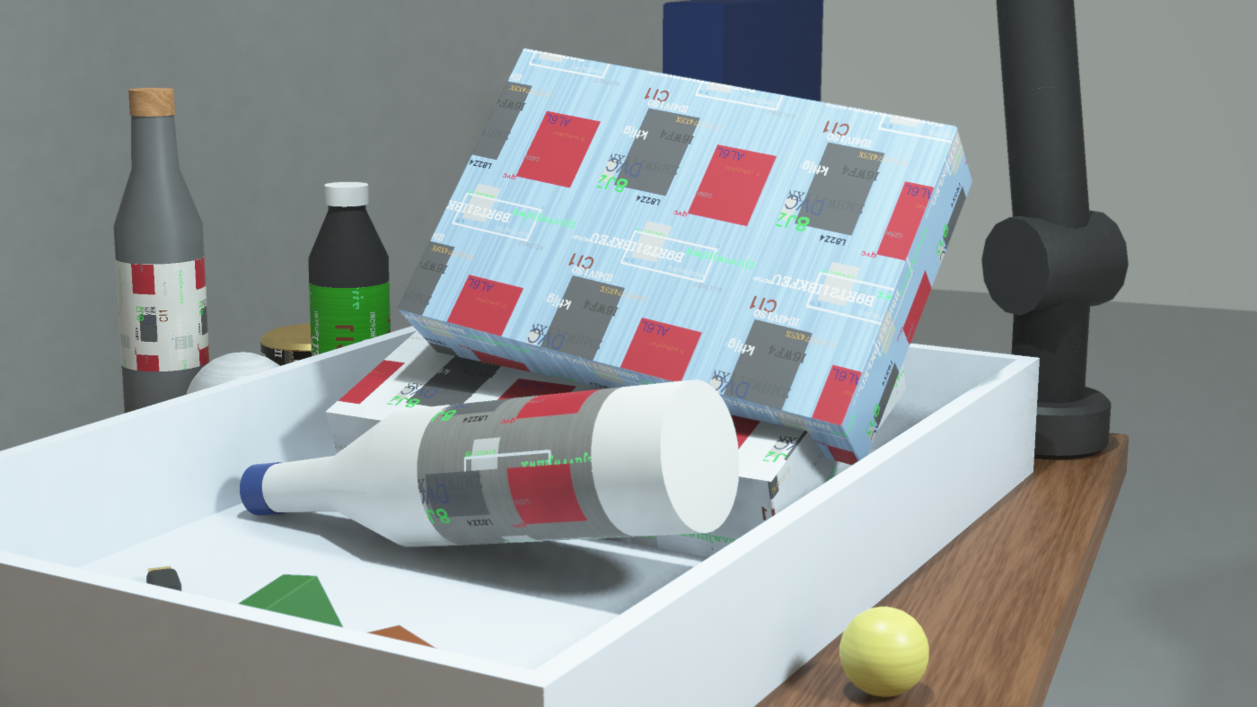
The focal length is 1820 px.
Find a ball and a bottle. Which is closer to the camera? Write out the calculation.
Ball: pixel (883, 651), depth ≈ 79.9 cm
Bottle: pixel (158, 262), depth ≈ 124.2 cm
Comparison: 79.9 < 124.2
Answer: ball
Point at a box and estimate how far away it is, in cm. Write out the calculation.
Position in the image: (694, 242)
Opposite edges: (462, 175), (926, 302)
Size in the image = √((926 − 462)² + (302 − 175)²) = 481 px
Physical size ≈ 29.0 cm
Distance from the camera = focal length × physical size / size in the image = 1820 × 29.0 / 481 = 109.7 cm
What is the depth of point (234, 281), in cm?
400.4
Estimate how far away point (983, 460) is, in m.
1.07
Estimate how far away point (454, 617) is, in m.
0.90
